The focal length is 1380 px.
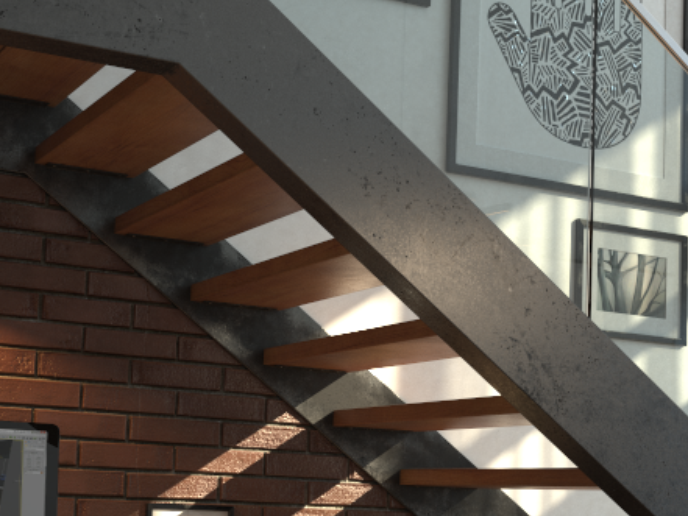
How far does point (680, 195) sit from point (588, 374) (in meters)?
0.59

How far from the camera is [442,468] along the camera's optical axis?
4514 millimetres

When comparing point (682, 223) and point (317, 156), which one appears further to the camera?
point (682, 223)

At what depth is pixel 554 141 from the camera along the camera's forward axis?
3458 mm

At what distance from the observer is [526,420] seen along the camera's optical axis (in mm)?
3715

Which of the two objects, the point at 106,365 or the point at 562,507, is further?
the point at 562,507

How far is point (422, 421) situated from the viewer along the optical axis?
396cm

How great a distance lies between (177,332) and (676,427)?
1.52m

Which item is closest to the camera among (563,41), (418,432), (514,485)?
(563,41)

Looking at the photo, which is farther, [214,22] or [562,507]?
[562,507]

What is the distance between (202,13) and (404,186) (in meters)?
0.60

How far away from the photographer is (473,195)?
10.9 feet

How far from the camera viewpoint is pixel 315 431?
14.2ft

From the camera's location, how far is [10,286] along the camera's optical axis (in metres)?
3.94

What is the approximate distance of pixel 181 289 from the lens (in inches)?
164

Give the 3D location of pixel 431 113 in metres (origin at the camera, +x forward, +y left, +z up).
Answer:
(3.29, -0.20, 0.34)

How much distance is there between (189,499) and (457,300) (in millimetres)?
1315

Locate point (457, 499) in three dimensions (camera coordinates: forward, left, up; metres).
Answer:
(4.53, -0.38, -0.80)

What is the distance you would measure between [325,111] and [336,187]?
171mm

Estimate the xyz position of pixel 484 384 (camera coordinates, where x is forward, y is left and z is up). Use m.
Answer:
(4.65, -0.47, -0.43)

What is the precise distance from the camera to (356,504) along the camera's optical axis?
172 inches

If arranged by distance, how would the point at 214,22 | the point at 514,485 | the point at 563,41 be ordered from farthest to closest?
the point at 514,485 > the point at 563,41 > the point at 214,22

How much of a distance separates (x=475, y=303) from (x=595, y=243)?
16.9 inches
